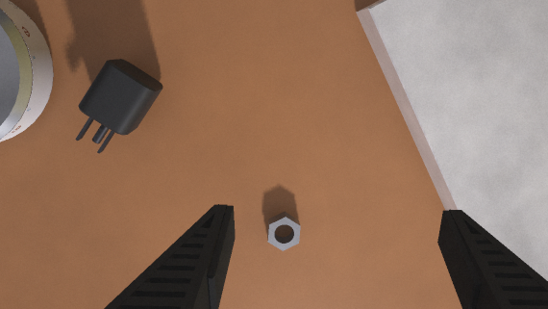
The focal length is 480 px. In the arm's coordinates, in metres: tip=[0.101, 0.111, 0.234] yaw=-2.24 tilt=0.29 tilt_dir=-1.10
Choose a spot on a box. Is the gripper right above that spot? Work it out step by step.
Box: pixel (513, 107)
Spot straight below the gripper: (293, 138)
Gap right in the picture ≈ 0.123 m
Gap up in the picture ≈ 0.025 m
Picture right, in the arm's axes = (cos(yaw), sin(yaw)) = (cos(-2.24), sin(-2.24)) = (-0.620, -0.784)
Picture up, in the arm's axes = (-sin(yaw), cos(yaw)) = (0.784, -0.620)
Move = gap right × picture right + gap up × picture up = 0.123 × (-0.620, -0.784) + 0.025 × (0.784, -0.620) = (-0.057, -0.112) m
New position = tip + move = (0.101, 0.111) + (-0.057, -0.112) = (0.044, -0.001) m
Distance to move = √((-0.057)² + (-0.112)²) = 0.126 m
Lined up (within 0.02 m)? 0.126 ≥ 0.02, so no
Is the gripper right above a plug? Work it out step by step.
Plug: pixel (118, 100)
Spot straight below the gripper: (293, 138)
Gap right in the picture ≈ -0.094 m
Gap up in the picture ≈ 0.027 m
Picture right, in the arm's axes = (cos(yaw), sin(yaw)) = (cos(-2.24), sin(-2.24)) = (-0.620, -0.784)
Picture up, in the arm's axes = (-sin(yaw), cos(yaw)) = (0.784, -0.620)
Move = gap right × picture right + gap up × picture up = -0.094 × (-0.620, -0.784) + 0.027 × (0.784, -0.620) = (0.079, 0.057) m
New position = tip + move = (0.101, 0.111) + (0.079, 0.057) = (0.180, 0.168) m
Distance to move = √(0.079² + 0.057²) = 0.097 m
Lined up (within 0.02 m)? 0.097 ≥ 0.02, so no
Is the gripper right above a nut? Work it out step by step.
Nut: pixel (286, 240)
Spot straight below the gripper: (293, 138)
Gap right in the picture ≈ -0.004 m
Gap up in the picture ≈ -0.063 m
Picture right, in the arm's axes = (cos(yaw), sin(yaw)) = (cos(-2.24), sin(-2.24)) = (-0.620, -0.784)
Picture up, in the arm's axes = (-sin(yaw), cos(yaw)) = (0.784, -0.620)
Move = gap right × picture right + gap up × picture up = -0.004 × (-0.620, -0.784) + (-0.063) × (0.784, -0.620) = (-0.047, 0.042) m
New position = tip + move = (0.101, 0.111) + (-0.047, 0.042) = (0.054, 0.153) m
Distance to move = √((-0.047)² + 0.042²) = 0.063 m
Lined up (within 0.02 m)? 0.063 ≥ 0.02, so no
